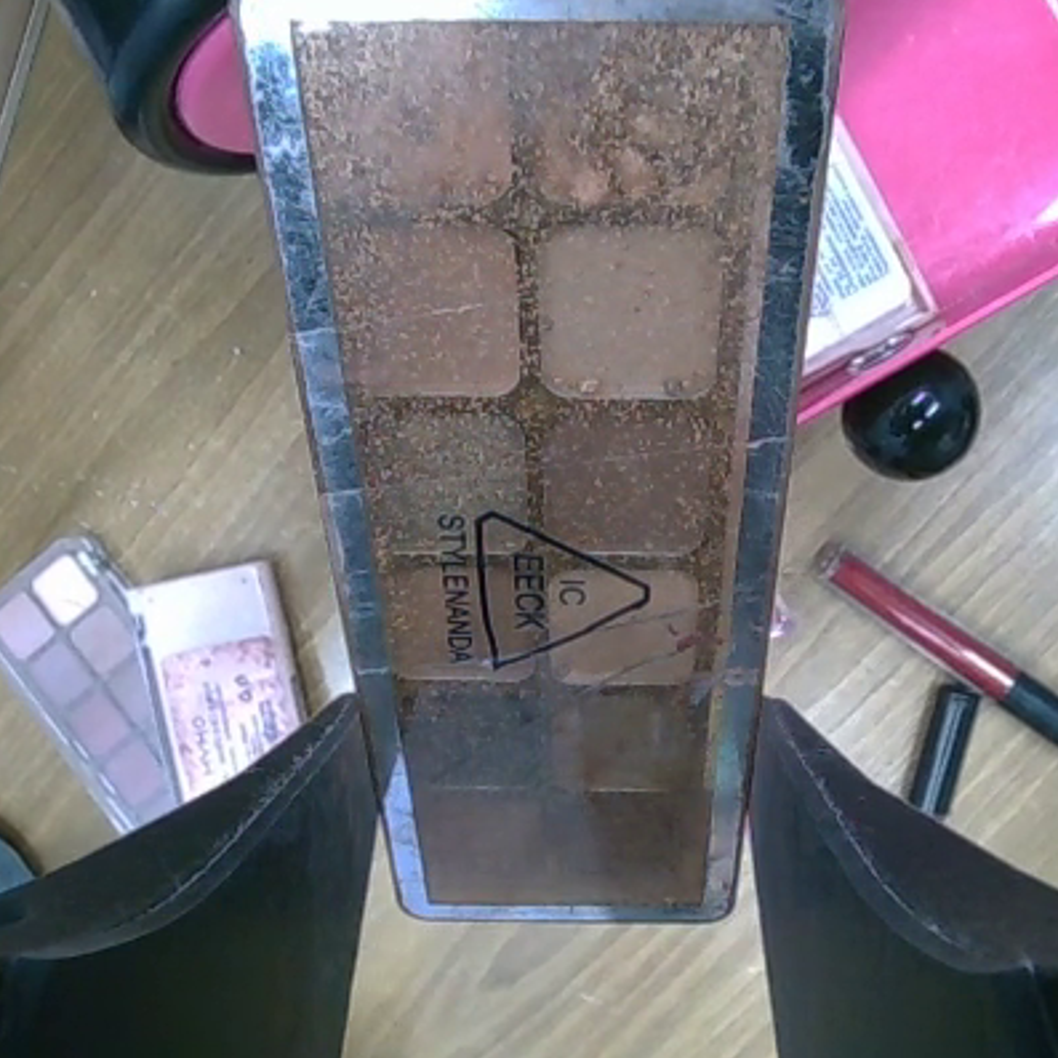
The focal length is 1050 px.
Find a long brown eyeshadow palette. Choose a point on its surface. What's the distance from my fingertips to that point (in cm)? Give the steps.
Where the fingertips would meet: at (567, 717), depth ≈ 14.9 cm
Long brown eyeshadow palette: at (542, 161), depth ≈ 9.0 cm
Ahead = object depth - fingertip depth = 9.0 - 14.9 = -5.9 cm
Right of the fingertips ≈ 0.0 cm
Down from the fingertips ≈ -5.5 cm
Total distance = sqrt(ahead^2 + right^2 + down^2) = sqrt((-5.9)^2 + 0.0^2 + (-5.5)^2) = 8.1 cm
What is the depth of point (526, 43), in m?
0.084
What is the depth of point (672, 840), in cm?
14.5
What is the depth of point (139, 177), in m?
0.333
